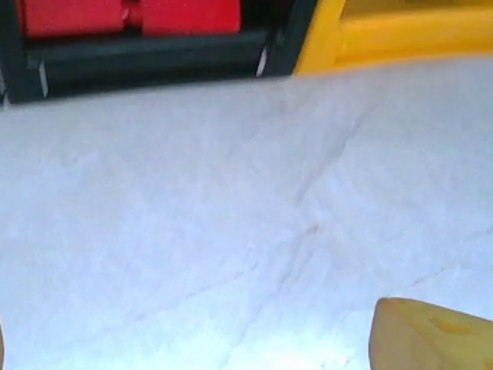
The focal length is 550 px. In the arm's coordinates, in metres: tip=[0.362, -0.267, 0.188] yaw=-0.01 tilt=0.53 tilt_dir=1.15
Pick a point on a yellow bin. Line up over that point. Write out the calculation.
Yellow bin: at (413, 30)
Spot straight below the gripper: (100, 210)
Error right in the image ≈ 0.130 m
Error up in the image ≈ 0.078 m
Image right, in the arm's axes = (cos(yaw), sin(yaw)) = (cos(-0.01), sin(-0.01)) = (1.000, -0.010)
Image up, in the arm's axes = (-sin(yaw), cos(yaw)) = (0.010, 1.000)
Move = error right · image right + error up · image up = 0.130 · (1.000, -0.010) + 0.078 · (0.010, 1.000) = (0.131, 0.077) m
Target = tip + move = (0.362, -0.267) + (0.131, 0.077) = (0.493, -0.190) m
Length of the move = √(0.131² + 0.077²) = 0.152 m
Lined up before moving (within 0.02 m)? 0.152 ≥ 0.02, so no
